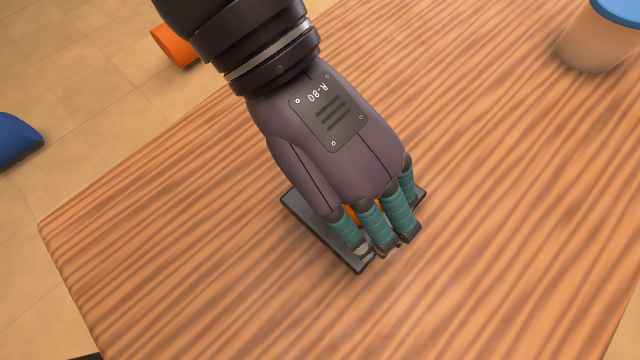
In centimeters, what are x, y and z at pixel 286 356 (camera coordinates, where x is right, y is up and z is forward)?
(-3.8, -20.0, 28.1)

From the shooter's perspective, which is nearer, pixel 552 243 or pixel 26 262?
pixel 552 243

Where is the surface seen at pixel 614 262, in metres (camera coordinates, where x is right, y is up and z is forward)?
(0.353, -0.099, 0.297)

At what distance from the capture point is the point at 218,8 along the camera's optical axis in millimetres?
107

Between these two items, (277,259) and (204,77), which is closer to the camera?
(277,259)

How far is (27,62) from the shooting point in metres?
1.766

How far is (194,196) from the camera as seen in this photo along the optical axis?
0.372m

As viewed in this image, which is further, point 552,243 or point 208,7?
point 552,243

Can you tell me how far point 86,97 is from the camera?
62.16 inches

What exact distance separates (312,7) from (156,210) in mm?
1941

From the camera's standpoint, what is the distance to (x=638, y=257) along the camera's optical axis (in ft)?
0.975

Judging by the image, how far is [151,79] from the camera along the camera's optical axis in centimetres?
160.5

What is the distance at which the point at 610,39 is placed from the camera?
14.32 inches

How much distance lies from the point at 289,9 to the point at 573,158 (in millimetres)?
449

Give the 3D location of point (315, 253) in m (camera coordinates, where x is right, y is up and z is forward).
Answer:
(-0.006, -0.096, 0.325)

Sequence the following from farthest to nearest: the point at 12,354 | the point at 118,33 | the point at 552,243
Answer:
1. the point at 118,33
2. the point at 12,354
3. the point at 552,243

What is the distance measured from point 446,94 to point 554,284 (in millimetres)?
302

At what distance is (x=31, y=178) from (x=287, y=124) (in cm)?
197.2

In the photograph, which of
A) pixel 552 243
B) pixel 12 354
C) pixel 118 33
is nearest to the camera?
pixel 552 243

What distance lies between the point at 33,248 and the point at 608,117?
202.4 centimetres

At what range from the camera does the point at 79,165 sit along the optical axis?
4.476 ft

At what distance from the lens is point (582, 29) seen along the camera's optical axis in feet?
1.260

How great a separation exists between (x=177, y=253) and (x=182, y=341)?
10.6cm
